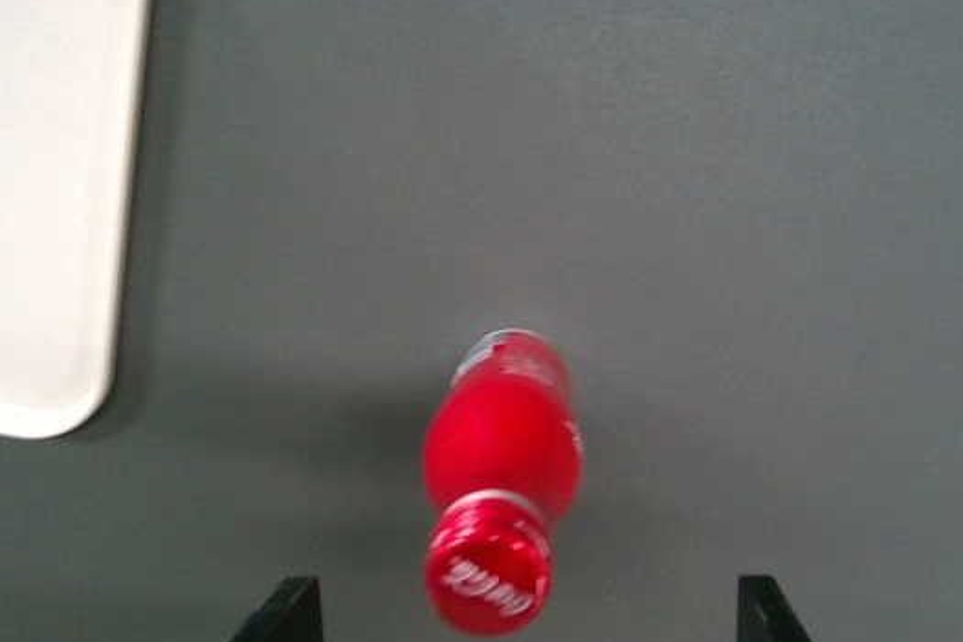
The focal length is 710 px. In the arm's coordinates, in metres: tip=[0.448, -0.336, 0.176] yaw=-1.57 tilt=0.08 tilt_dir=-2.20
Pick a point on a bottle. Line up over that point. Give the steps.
Bottle: pixel (503, 453)
Going straight down, the gripper lands at: (521, 588)
Offset right in the picture ~ -0.005 m
Offset up in the picture ~ 0.019 m
Picture right, in the arm's axes = (cos(yaw), sin(yaw)) = (cos(-1.57), sin(-1.57)) = (0.001, -1.000)
Picture up, in the arm's axes = (-sin(yaw), cos(yaw)) = (1.000, 0.001)
Move = offset right * picture right + offset up * picture up = -0.005 * (0.001, -1.000) + 0.019 * (1.000, 0.001) = (0.019, 0.005) m
Target = tip + move = (0.448, -0.336) + (0.019, 0.005) = (0.467, -0.331) m
Distance to move = sqrt(0.019**2 + 0.005**2) = 0.01965 m
Lined up before the move (within 0.02 m)? 0.01965 < 0.02, so yes
